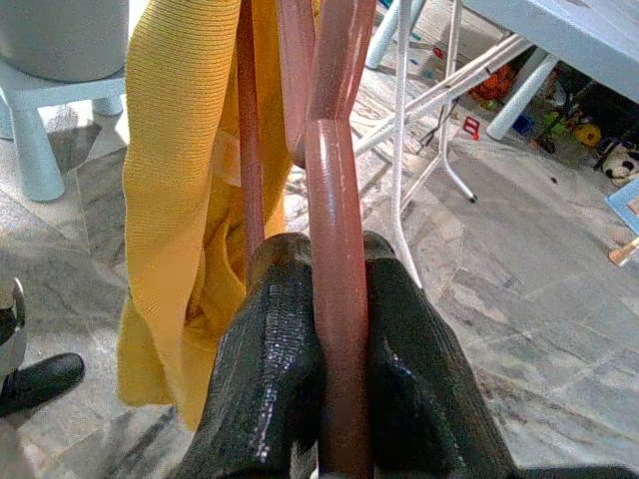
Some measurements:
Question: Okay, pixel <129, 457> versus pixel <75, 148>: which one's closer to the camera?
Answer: Pixel <129, 457>.

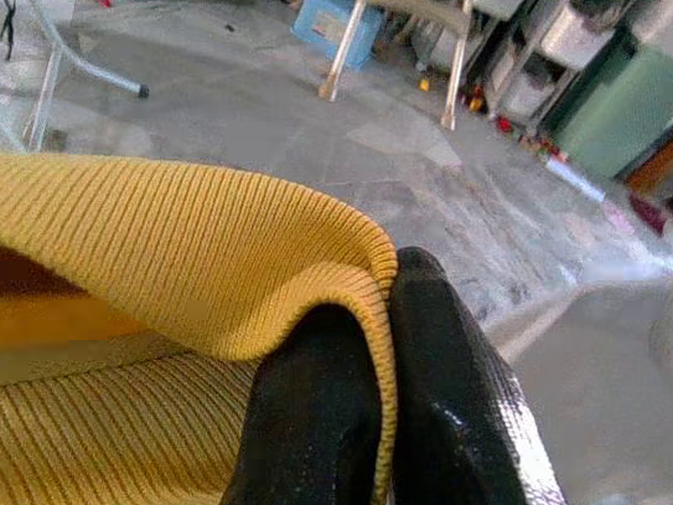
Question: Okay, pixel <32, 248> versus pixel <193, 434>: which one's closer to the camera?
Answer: Pixel <32, 248>.

